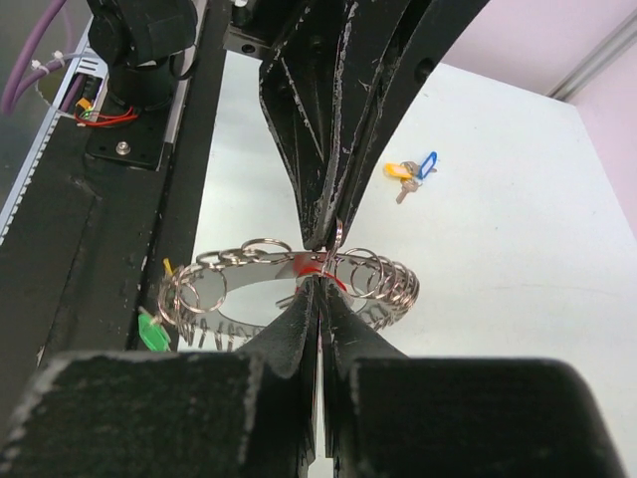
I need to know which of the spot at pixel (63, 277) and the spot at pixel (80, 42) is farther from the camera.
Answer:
The spot at pixel (80, 42)
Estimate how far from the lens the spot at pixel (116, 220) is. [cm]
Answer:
Approximately 37.8 centimeters
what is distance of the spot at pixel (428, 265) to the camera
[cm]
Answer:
Approximately 48.9 centimeters
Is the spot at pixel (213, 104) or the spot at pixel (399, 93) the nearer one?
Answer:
The spot at pixel (399, 93)
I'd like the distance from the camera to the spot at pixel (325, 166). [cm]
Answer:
Approximately 16.0 centimeters
